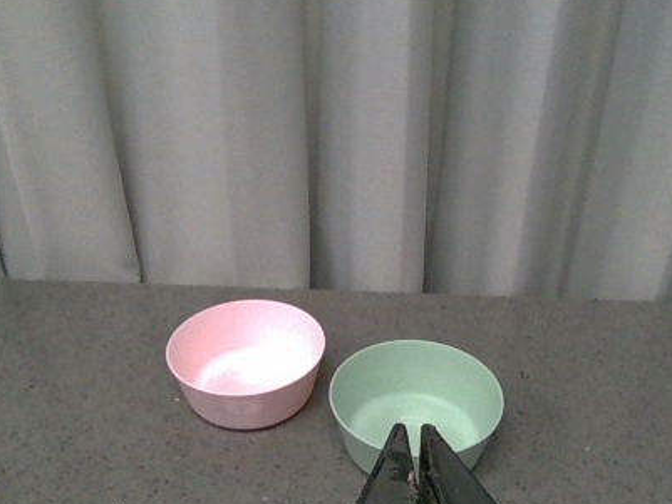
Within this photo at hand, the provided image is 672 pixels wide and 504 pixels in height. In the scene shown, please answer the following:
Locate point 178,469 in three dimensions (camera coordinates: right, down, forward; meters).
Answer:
(-0.109, 0.151, 0.453)

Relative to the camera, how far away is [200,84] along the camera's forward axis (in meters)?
0.571

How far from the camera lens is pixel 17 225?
2.148ft

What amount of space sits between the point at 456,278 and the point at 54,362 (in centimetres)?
39.0

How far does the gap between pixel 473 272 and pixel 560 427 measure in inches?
8.86

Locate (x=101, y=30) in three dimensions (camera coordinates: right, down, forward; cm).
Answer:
(-19.8, -18.7, 57.5)

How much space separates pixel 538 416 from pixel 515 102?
27.0 cm

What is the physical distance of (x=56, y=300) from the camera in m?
0.648

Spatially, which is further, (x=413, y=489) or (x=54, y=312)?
(x=54, y=312)

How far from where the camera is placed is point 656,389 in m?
0.526

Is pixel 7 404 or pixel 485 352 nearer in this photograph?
pixel 7 404

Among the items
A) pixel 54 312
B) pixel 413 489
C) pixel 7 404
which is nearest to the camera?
pixel 413 489

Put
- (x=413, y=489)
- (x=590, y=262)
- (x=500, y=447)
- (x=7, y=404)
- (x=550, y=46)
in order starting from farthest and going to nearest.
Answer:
(x=590, y=262), (x=550, y=46), (x=7, y=404), (x=500, y=447), (x=413, y=489)

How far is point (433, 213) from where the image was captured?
2.159 feet

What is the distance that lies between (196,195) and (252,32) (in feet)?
0.530

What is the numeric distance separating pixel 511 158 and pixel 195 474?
1.268 ft

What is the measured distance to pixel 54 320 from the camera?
0.618 metres

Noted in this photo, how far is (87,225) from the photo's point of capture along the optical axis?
25.25 inches

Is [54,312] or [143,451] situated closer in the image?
[143,451]

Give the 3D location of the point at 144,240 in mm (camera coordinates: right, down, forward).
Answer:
(-191, -11, 669)

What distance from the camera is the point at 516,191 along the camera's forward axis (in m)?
0.624

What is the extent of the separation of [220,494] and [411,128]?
337 millimetres

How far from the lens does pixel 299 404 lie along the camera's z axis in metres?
0.491
